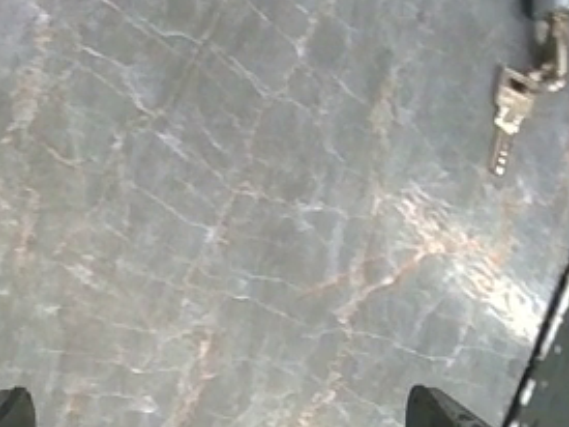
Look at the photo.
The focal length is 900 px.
camera range to the spot at pixel (x=516, y=423)	14.2 inches.
distance the spot at pixel (x=226, y=71) to the spot at pixel (x=381, y=156)	2.7 inches.
the spot at pixel (x=551, y=417) depth beyond the spot at pixel (x=253, y=241)	3.8 inches.
